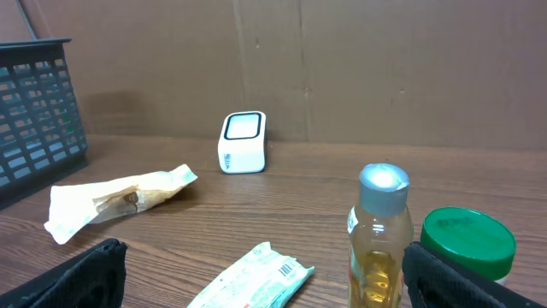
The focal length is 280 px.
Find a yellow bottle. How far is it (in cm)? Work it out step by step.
Pixel: (380, 230)
Edge pixels: (349, 235), (412, 235)
Span in the image = 412 − 349 = 63 px
True span ≈ 4.1 cm
Distance from the camera = focal length × true span ÷ span in the image = 280 × 4.1 ÷ 63 = 18.2 cm
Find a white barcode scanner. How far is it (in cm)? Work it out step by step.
Pixel: (244, 140)
Edge pixels: (219, 142), (266, 142)
Span in the image = 266 − 219 = 47 px
True span ≈ 9.2 cm
Distance from the camera = focal length × true span ÷ span in the image = 280 × 9.2 ÷ 47 = 54.8 cm
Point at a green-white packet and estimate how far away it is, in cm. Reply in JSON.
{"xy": [259, 282], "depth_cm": 28.0}
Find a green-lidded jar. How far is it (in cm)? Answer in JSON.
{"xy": [462, 232], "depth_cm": 23.3}
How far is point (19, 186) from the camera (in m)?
0.532
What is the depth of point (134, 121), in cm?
82.9
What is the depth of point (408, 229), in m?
0.185
